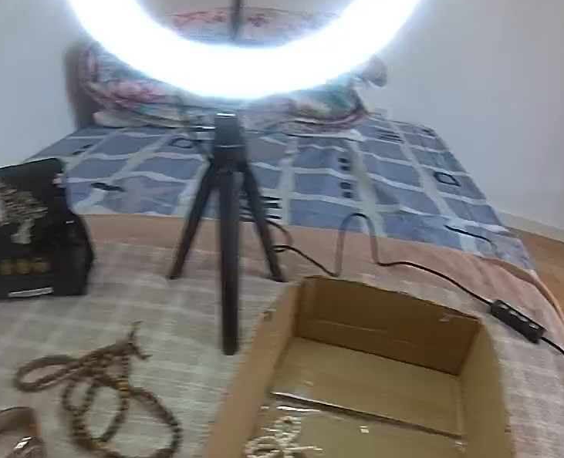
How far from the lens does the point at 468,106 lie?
159.4cm

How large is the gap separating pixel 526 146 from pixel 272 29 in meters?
1.069

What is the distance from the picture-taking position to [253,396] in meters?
0.310

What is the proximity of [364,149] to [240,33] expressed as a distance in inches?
33.39

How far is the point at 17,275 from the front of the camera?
0.432 m

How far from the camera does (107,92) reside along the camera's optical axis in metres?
1.155

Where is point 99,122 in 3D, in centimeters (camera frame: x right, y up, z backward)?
(-47.8, 31.5, -121.5)

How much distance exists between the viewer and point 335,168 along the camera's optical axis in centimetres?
97.5

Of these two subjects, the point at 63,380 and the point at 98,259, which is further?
the point at 98,259

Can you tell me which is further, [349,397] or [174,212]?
[174,212]

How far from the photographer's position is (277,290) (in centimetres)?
50.1

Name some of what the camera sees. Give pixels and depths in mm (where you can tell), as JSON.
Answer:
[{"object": "cardboard box", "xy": [490, 449], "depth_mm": 267}, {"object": "pale necklace", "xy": [275, 452]}, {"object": "long bead strand", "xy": [112, 410]}, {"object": "brown watch", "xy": [5, 445]}]

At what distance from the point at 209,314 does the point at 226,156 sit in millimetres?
154

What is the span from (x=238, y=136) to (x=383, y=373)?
0.762 feet

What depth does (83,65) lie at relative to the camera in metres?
1.117

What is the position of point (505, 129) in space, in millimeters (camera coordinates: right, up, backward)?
(815, 412, -1603)

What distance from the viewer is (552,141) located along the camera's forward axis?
158.1 cm

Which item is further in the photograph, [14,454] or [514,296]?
[514,296]
